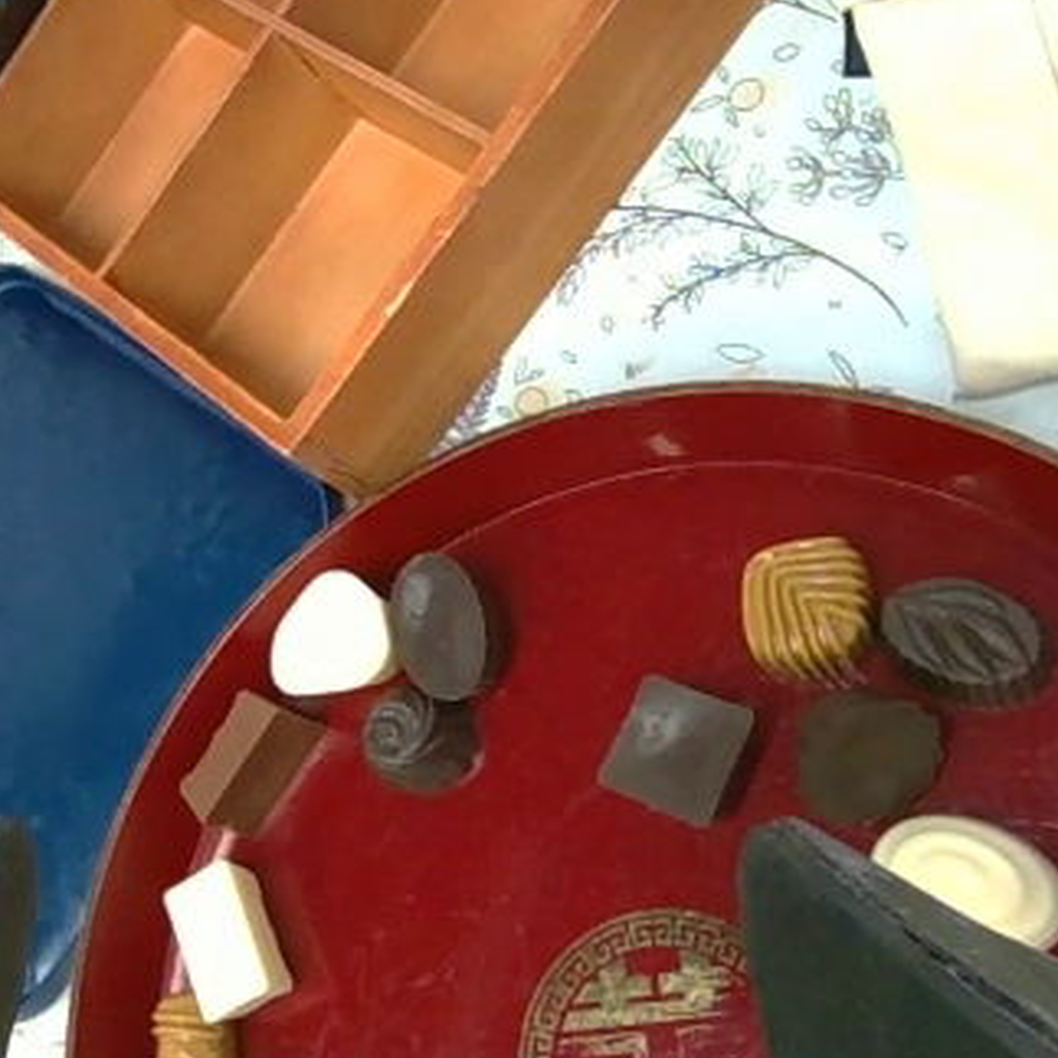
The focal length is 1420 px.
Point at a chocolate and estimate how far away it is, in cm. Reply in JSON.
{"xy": [974, 650], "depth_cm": 28.6}
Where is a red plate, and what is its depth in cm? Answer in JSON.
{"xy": [509, 1033], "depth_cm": 33.0}
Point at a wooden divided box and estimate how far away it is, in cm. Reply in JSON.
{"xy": [355, 70], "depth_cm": 35.7}
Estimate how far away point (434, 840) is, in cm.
35.0
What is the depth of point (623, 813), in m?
0.327
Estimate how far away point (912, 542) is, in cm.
30.7
